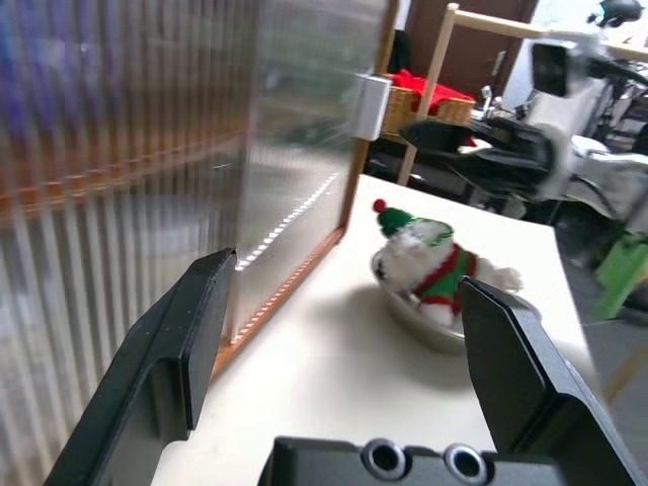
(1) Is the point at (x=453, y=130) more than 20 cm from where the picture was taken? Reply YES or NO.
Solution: YES
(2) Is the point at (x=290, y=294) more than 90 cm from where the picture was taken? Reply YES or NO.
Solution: NO
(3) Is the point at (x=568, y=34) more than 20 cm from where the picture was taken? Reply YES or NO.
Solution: YES
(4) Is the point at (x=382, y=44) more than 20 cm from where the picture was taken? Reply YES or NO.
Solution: YES
